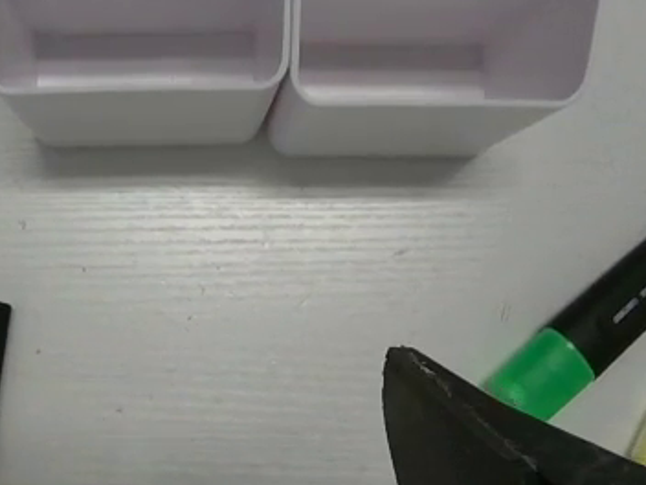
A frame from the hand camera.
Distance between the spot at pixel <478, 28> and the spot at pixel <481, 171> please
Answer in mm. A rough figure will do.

~56 millimeters

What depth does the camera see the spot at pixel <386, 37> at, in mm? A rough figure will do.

About 301 millimeters.

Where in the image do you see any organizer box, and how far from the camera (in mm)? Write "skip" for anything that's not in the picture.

<147, 109>, 237 millimeters

